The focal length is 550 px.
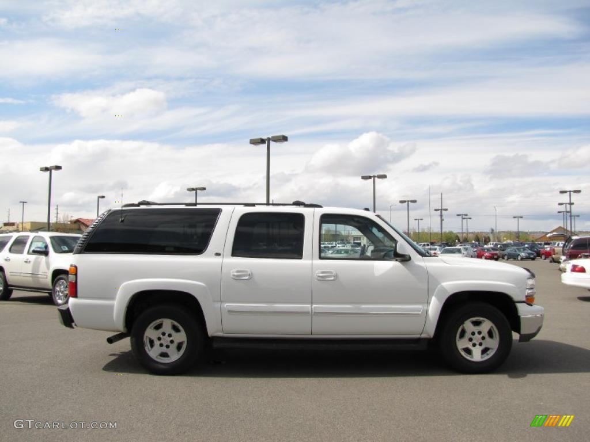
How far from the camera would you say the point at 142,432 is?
176 inches

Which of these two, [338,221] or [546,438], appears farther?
[338,221]

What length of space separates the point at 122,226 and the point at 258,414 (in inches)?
112

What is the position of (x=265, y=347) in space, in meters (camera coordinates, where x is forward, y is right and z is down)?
(6.12, -0.32, 1.41)

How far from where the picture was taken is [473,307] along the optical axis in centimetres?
619

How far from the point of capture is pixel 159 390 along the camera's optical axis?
18.5ft

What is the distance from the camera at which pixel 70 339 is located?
8320mm

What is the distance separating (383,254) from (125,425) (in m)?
3.21

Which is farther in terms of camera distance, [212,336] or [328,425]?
[212,336]

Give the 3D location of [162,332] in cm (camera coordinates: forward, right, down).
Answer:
(625, -149, 127)

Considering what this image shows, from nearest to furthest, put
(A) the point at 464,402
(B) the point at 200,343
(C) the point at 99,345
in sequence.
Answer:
(A) the point at 464,402 → (B) the point at 200,343 → (C) the point at 99,345

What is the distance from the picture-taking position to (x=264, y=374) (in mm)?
6316

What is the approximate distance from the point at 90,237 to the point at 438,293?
158 inches

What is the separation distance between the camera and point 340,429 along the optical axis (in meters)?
4.52

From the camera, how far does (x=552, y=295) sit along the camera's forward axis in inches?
605

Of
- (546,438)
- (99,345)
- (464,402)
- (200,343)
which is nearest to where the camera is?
(546,438)

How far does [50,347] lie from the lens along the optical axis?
25.5 feet

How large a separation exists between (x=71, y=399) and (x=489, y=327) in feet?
14.7

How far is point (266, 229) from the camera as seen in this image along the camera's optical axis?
6.32 metres

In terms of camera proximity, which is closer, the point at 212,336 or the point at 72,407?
the point at 72,407

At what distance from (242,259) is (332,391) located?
170 centimetres

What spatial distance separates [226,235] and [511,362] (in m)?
3.83

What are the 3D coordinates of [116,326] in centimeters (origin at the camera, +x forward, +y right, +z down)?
(621, -201, 119)
